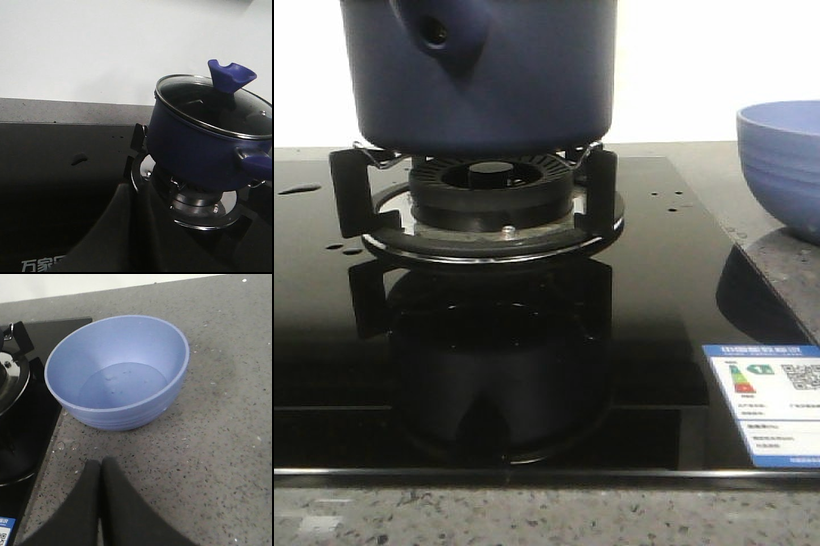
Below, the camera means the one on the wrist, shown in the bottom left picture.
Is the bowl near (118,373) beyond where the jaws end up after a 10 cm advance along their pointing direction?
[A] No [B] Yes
[B]
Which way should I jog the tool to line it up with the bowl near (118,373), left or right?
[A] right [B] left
[A]
